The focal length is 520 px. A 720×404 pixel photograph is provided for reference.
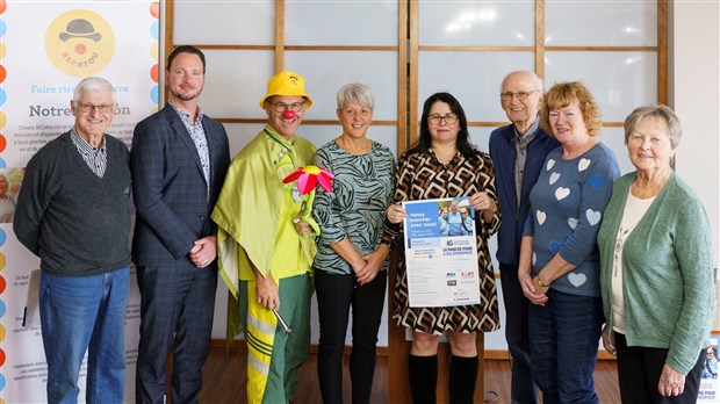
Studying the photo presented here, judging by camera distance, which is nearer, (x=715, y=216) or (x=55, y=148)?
(x=55, y=148)

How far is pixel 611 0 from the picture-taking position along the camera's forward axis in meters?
3.42

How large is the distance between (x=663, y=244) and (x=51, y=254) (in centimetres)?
223

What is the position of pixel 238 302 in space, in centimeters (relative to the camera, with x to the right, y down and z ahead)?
(-56, 46, 238)

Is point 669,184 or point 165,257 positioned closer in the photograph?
point 669,184

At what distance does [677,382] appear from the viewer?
1.51 m

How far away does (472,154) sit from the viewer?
2.21 metres

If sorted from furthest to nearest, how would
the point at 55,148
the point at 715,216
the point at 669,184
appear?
the point at 715,216, the point at 55,148, the point at 669,184

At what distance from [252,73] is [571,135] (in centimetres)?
230

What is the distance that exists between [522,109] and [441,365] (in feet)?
3.99

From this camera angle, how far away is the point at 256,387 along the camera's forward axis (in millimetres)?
2230

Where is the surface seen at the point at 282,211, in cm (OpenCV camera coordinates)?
(-33, 4, 222)

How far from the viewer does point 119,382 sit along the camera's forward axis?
2309 millimetres

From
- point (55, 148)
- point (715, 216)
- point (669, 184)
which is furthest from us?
point (715, 216)

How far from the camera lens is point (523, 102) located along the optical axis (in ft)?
7.29

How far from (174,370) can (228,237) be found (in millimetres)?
664

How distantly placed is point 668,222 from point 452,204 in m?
0.80

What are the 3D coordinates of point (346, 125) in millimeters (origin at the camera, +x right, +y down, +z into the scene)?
(-58, -330, 2236)

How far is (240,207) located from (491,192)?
3.47 feet

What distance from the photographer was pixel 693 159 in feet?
10.7

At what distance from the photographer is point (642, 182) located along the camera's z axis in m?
1.67

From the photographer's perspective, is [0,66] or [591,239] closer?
[591,239]

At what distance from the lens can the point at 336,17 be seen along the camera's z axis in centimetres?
347
